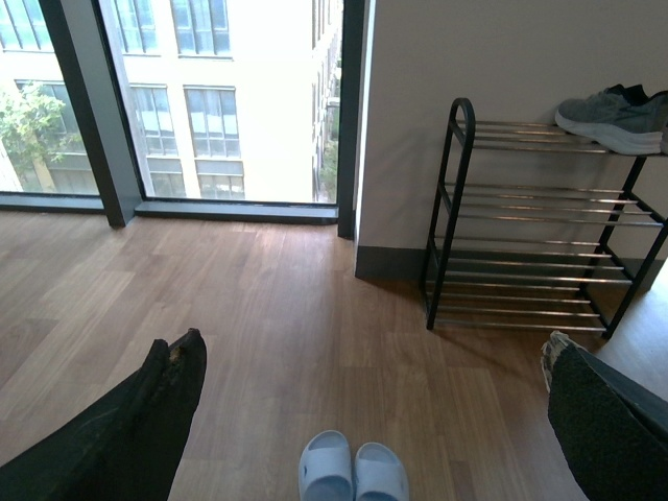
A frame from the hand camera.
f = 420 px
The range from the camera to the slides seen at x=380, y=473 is 63.3 cm.
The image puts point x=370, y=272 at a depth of 112.2 cm.
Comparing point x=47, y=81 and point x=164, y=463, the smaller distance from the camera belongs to point x=164, y=463.
